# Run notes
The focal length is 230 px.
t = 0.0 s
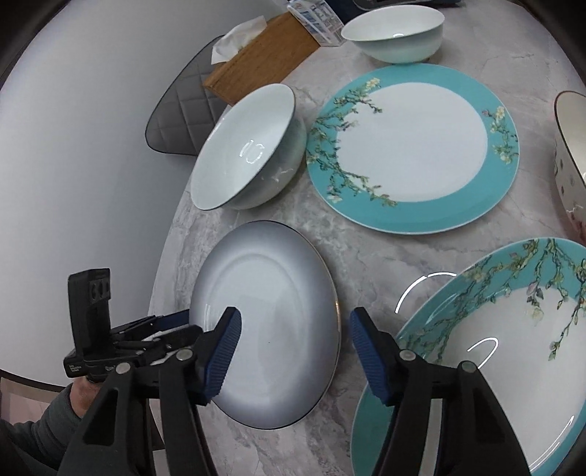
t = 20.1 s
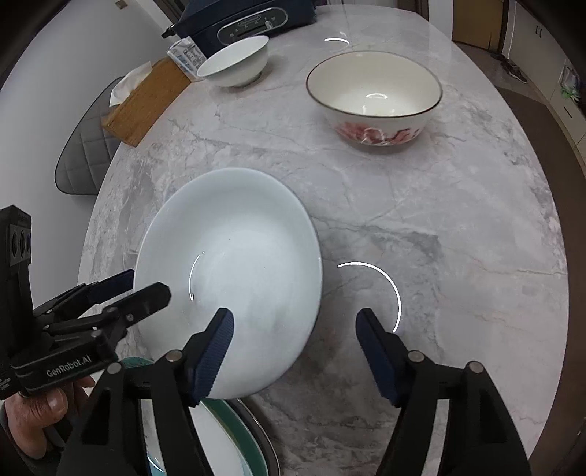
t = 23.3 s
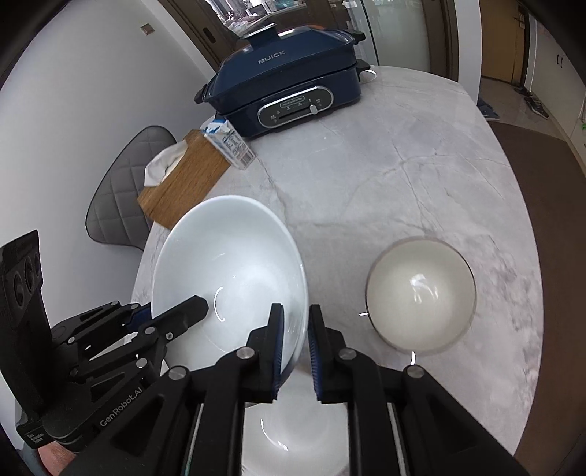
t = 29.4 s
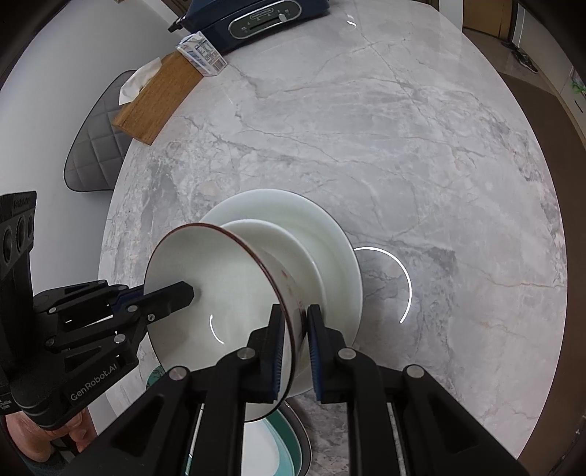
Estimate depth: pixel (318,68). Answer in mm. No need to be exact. 230 millimeters
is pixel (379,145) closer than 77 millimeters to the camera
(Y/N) N
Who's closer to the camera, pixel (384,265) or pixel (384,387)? pixel (384,387)
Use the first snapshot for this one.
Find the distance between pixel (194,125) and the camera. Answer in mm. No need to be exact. 582 millimeters
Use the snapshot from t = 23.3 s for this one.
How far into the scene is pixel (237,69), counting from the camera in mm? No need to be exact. 296 millimeters
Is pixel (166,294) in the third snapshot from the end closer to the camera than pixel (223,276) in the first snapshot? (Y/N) Y
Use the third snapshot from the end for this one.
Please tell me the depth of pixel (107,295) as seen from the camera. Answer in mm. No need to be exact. 112 millimeters
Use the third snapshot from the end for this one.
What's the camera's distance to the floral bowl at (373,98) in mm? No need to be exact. 185 millimeters
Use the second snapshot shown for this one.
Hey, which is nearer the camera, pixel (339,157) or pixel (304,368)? pixel (304,368)
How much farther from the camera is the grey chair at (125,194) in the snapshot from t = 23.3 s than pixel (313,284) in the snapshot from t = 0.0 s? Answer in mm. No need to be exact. 448 millimeters
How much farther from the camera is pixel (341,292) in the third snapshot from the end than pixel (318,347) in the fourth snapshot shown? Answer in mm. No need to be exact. 71 millimeters
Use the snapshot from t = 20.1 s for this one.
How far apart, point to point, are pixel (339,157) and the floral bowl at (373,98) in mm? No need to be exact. 91 millimeters
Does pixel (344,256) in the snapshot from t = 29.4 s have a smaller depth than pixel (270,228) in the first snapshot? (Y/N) Y
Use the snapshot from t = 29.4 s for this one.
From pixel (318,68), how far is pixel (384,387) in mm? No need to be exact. 340 millimeters
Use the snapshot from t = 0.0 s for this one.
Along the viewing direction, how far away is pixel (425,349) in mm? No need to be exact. 103 millimeters
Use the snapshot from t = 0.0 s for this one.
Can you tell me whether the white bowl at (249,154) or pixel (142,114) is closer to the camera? the white bowl at (249,154)
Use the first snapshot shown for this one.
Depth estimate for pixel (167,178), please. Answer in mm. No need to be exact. 763 millimeters
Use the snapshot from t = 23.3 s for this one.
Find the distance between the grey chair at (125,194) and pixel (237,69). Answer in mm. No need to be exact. 600 millimeters
